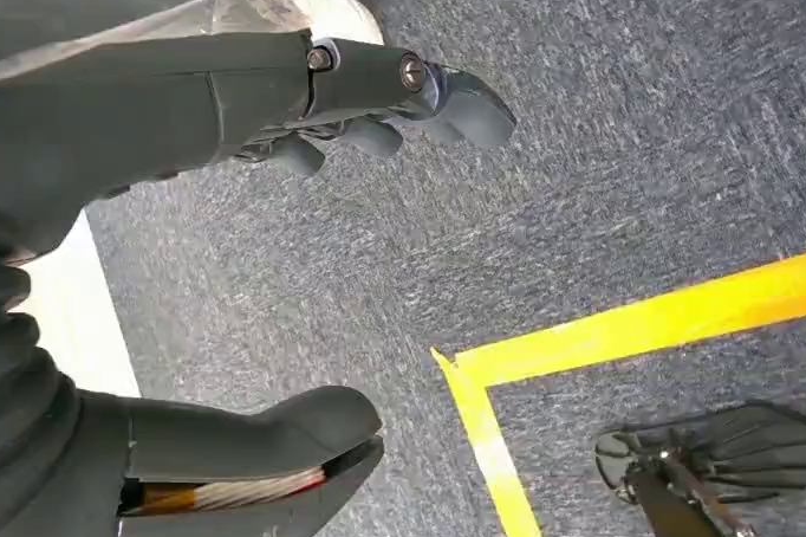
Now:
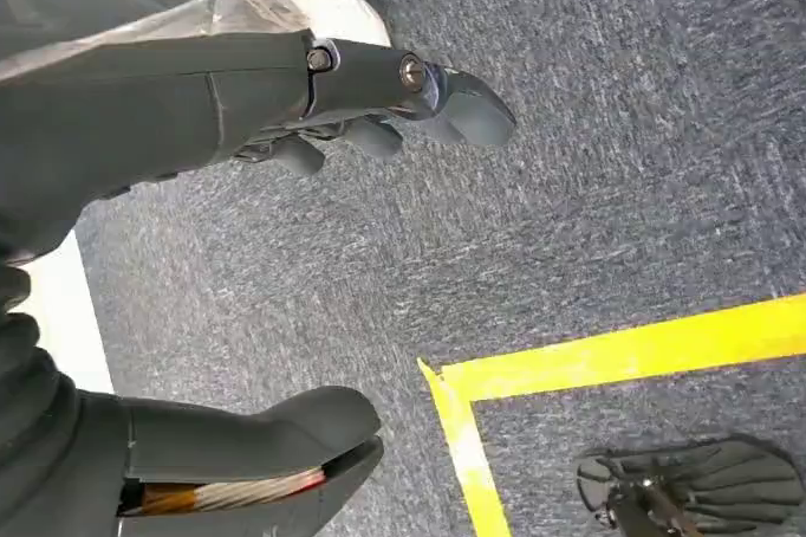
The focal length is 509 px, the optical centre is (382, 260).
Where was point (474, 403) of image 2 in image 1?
[489, 389]
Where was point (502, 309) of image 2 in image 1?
[510, 292]
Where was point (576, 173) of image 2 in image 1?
[573, 150]
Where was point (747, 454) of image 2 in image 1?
[765, 420]
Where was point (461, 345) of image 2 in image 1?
[472, 332]
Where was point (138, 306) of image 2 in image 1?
[161, 317]
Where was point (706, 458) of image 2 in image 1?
[723, 426]
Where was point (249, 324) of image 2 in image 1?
[267, 327]
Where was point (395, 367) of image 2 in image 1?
[409, 358]
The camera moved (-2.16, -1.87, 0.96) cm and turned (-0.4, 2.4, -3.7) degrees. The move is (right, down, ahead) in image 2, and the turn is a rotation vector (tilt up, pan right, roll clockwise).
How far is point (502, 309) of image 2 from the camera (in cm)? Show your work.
Match in image 1: (510, 292)
Lens distortion: small
Corrected for the turn = (510, 292) rotated by (0.4, -2.4, 3.7) degrees = (485, 296)
Parallax in x = 485 - 502 = -17 px
Pixels from centre = 485 - 382 = 103 px
Depth = (focal length * move right - pixels from centre * move ahead) / parallax = (509 * (-2.16) - 103 * 0.96) / (-17) = (-1099.44 - 98.88) / (-17) = -1198.32 / (-17) = 70.5 cm
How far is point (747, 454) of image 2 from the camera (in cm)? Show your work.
Match in image 1: (765, 420)
Lens distortion: small
Corrected for the turn = (765, 420) rotated by (0.4, -2.4, 3.7) degrees = (721, 434)
Parallax in x = 721 - 747 = -26 px
Pixels from centre = 721 - 382 = 339 px
Depth = (focal length * move right - pixels from centre * move ahead) / parallax = (509 * (-2.16) - 339 * 0.96) / (-26) = (-1099.44 - 325.44) / (-26) = -1424.88 / (-26) = 54.8 cm
